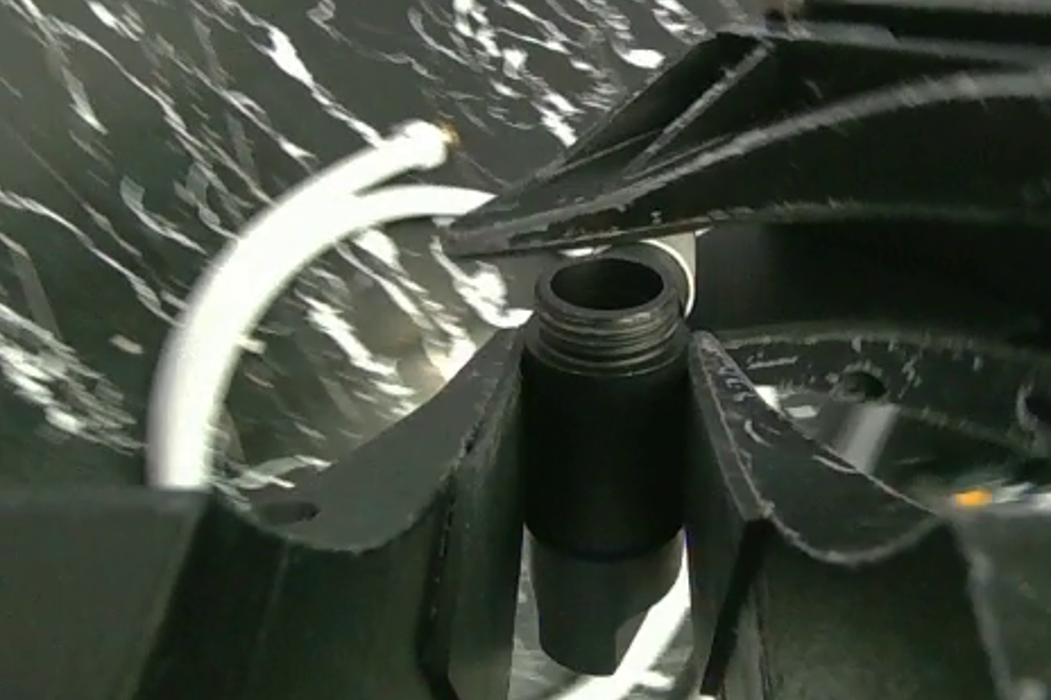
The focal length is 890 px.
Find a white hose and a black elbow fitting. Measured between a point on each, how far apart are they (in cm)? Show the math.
White hose: pixel (336, 207), depth ≈ 42.2 cm
Black elbow fitting: pixel (603, 365), depth ≈ 11.7 cm
Gap across the image ≈ 13.6 cm
Depth gap = 42.2 − 11.7 = 30.5 cm
Straight-line distance = √(gap across the image² + depth gap²) = √(13.6² + 30.5²) = 33.4 cm
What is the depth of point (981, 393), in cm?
15.3
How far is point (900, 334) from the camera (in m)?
0.16
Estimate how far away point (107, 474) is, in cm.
34.5
